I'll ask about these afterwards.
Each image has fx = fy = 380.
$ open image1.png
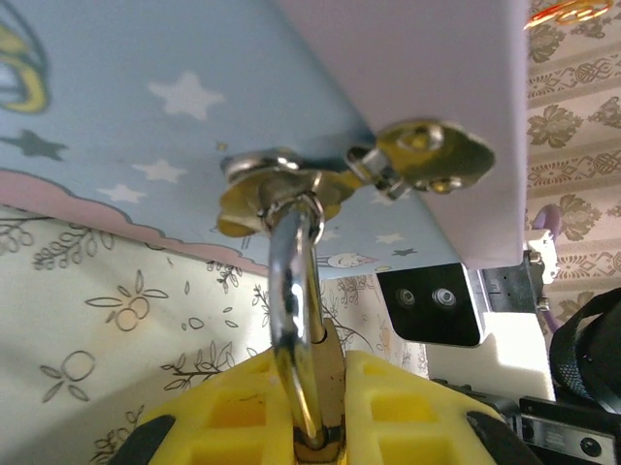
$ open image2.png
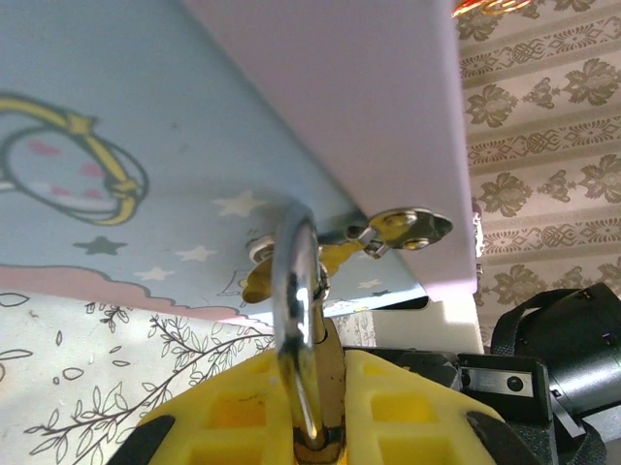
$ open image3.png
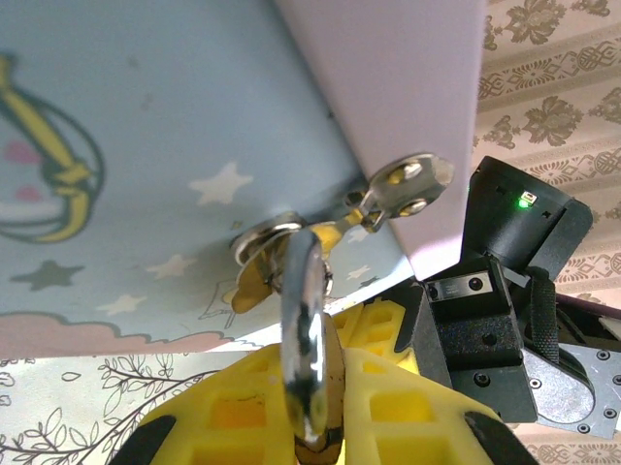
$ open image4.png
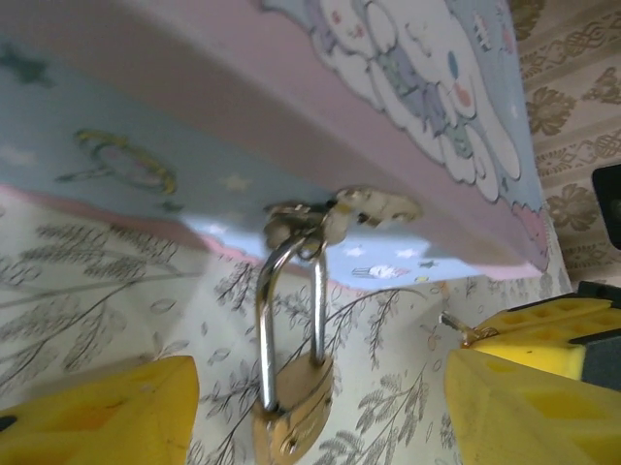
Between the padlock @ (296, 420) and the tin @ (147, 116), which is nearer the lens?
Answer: the tin
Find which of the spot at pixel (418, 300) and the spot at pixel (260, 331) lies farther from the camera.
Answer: the spot at pixel (418, 300)
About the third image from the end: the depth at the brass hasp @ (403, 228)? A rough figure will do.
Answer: about 3 inches
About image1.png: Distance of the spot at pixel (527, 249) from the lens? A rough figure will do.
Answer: about 6 inches
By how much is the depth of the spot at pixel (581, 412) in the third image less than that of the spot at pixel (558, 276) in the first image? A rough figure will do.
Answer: 13 inches
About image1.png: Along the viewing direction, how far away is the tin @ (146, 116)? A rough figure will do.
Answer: about 2 inches
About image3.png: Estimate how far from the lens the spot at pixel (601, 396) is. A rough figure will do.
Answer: about 8 inches
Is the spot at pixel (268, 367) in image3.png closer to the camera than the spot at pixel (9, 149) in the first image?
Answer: no
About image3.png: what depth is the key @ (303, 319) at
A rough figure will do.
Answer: about 2 inches
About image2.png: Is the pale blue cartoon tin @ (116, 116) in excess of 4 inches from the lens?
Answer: no
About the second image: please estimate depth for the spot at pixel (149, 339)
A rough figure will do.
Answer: about 5 inches
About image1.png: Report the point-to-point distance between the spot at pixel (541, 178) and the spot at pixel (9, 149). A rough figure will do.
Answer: about 26 inches
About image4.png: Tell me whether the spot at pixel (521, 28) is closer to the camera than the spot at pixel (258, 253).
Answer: no
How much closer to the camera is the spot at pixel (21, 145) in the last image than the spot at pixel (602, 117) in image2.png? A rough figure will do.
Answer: 18 inches
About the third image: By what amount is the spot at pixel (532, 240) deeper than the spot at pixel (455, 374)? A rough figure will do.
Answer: about 2 inches
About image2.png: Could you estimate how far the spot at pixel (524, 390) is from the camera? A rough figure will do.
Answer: about 6 inches
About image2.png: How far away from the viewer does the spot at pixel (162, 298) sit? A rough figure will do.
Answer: about 4 inches
